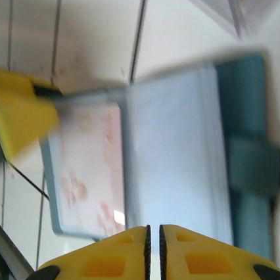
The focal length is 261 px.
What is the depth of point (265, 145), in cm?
10.5
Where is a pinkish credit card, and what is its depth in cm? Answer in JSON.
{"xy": [87, 163], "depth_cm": 17.7}
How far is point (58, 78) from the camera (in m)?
0.224
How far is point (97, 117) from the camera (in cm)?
16.8
